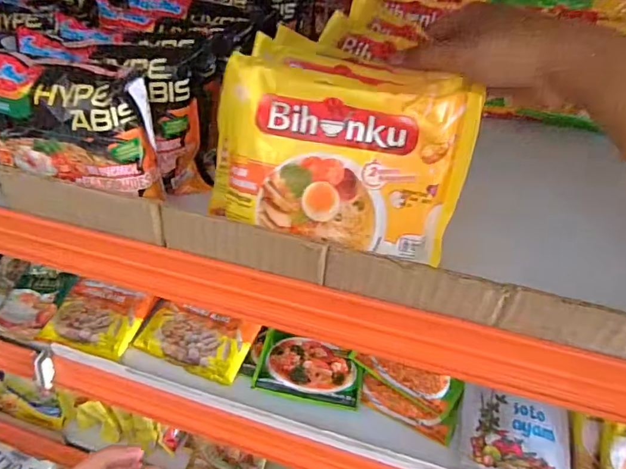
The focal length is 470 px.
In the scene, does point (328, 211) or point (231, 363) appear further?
point (231, 363)

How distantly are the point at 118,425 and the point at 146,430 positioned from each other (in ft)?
0.153

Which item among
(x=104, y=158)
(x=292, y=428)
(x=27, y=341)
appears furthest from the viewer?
(x=27, y=341)

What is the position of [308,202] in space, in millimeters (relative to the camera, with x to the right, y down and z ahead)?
(-3, -19, 273)

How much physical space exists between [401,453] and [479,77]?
311 millimetres

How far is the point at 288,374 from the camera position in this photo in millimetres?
455

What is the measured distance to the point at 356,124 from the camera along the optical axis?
0.850ft

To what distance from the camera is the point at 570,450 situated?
413mm

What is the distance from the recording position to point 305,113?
0.871ft

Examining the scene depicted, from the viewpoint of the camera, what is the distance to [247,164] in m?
0.278

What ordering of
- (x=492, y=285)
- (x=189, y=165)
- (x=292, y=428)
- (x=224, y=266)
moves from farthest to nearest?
(x=292, y=428) > (x=189, y=165) > (x=224, y=266) > (x=492, y=285)

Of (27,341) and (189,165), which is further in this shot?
(27,341)

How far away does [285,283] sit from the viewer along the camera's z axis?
1.020 feet

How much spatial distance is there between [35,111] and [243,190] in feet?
0.451

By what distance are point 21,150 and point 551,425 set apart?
0.476m

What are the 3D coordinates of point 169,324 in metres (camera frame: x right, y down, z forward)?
(-0.151, 0.094, 0.485)

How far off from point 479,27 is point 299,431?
0.357m

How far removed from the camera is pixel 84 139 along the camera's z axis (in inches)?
11.01

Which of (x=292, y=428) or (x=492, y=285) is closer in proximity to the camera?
(x=492, y=285)

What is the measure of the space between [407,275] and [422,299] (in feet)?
0.062

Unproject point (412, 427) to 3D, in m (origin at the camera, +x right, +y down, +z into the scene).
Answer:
(0.090, 0.176, 0.432)

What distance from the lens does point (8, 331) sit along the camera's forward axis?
0.491 metres

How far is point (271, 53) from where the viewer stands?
33.9 cm
